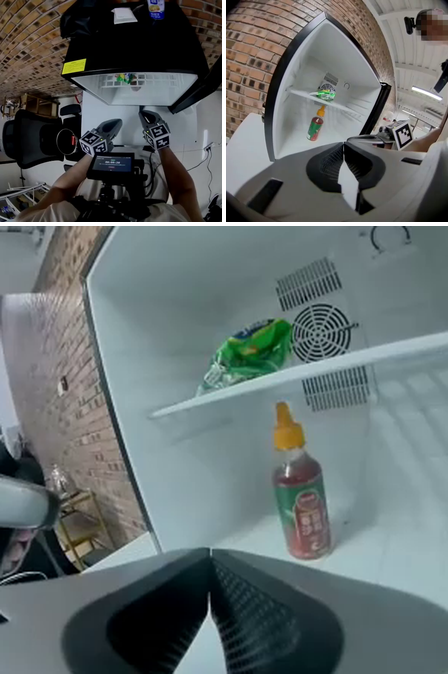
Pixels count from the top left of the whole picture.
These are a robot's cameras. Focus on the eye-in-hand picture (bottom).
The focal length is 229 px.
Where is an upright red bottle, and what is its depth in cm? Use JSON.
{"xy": [304, 496], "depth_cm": 22.3}
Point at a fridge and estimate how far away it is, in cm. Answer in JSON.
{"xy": [188, 243], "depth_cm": 22.1}
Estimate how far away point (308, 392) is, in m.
0.32
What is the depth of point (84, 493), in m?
1.34
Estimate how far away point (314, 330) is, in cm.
27.3
